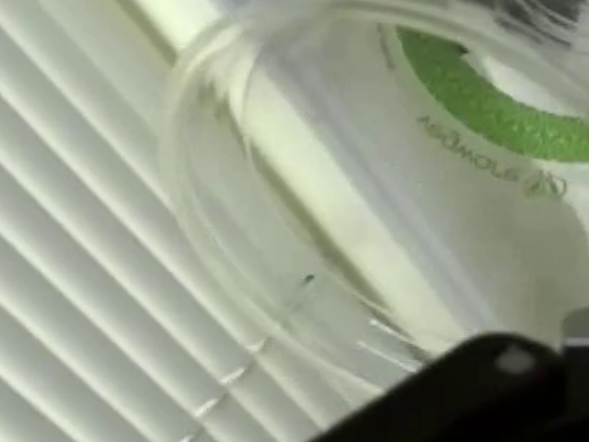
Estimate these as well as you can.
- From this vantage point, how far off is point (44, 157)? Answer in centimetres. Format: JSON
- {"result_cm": 44.3}
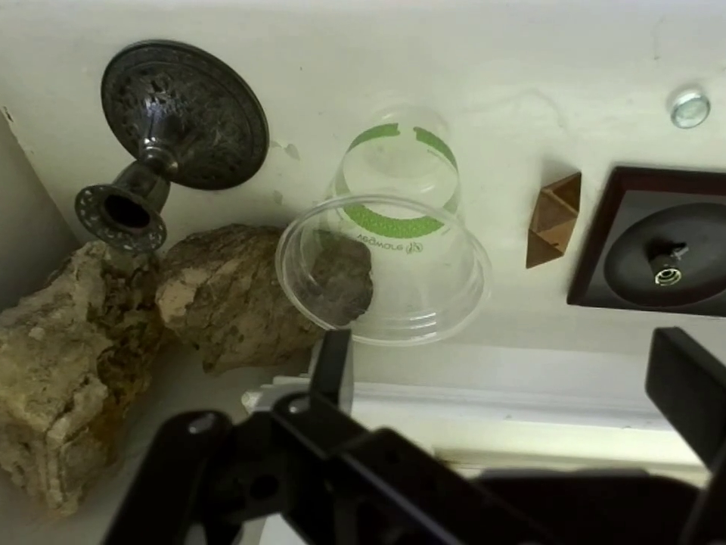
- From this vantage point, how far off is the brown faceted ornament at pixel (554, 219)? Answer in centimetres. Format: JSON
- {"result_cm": 31.8}
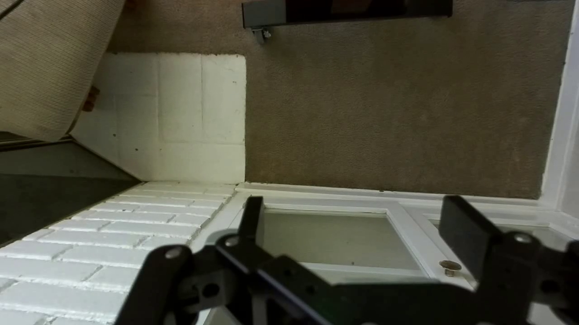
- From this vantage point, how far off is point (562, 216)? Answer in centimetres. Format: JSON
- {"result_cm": 104.1}
